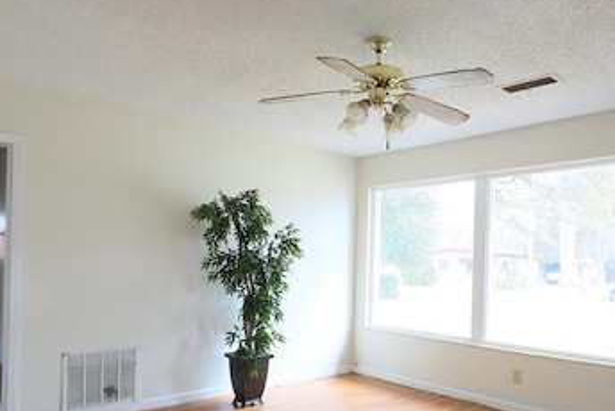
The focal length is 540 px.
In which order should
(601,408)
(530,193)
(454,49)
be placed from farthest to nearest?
(530,193) > (601,408) > (454,49)

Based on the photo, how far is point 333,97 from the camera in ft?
13.8

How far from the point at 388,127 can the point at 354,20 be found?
63 centimetres

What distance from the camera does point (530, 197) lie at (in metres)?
4.85

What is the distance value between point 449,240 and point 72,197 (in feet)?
11.6

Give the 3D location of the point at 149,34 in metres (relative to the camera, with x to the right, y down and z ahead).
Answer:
(-0.88, -0.96, 3.29)

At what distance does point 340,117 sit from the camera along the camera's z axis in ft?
15.6

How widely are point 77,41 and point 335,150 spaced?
10.5 feet

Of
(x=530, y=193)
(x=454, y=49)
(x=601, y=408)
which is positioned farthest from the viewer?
(x=530, y=193)

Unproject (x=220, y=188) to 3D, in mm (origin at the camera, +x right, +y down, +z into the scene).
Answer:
(-811, -147, 5346)

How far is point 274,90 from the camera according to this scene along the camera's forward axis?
4.15 m

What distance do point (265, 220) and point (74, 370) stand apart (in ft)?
6.49

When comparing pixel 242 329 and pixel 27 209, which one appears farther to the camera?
pixel 242 329

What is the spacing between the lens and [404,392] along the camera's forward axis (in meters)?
5.31

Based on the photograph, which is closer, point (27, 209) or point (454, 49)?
point (454, 49)

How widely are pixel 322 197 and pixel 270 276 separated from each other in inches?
58.4

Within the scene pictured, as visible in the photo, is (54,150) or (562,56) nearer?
(562,56)

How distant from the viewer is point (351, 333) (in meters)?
6.30

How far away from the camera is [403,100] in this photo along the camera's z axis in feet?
10.3

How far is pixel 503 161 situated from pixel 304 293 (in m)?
2.50

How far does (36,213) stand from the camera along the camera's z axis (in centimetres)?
436

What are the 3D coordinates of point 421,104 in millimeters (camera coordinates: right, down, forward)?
(657, -567, 3081)

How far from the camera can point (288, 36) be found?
3159 mm
